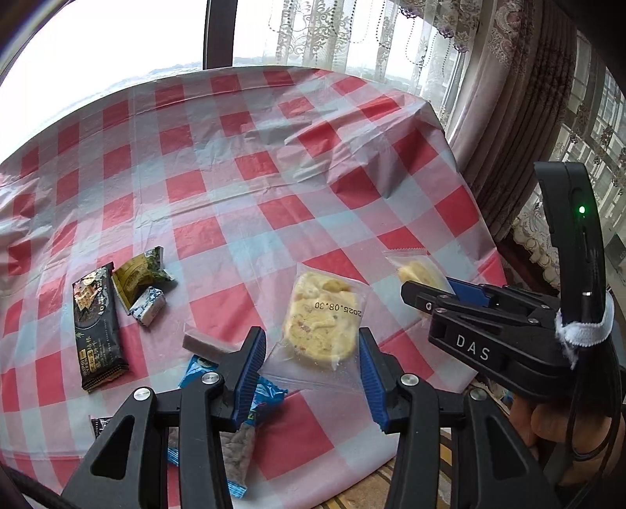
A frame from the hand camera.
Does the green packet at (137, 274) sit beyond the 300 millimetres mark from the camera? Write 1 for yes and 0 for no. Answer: 0
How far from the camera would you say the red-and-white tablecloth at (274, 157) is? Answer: 35.2 centimetres
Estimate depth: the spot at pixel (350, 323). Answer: 11.5 centimetres
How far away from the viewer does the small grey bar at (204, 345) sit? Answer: 15.7 centimetres
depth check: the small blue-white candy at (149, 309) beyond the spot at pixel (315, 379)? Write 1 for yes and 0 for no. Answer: 1
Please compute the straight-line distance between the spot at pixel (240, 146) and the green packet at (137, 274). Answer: 26.8 centimetres
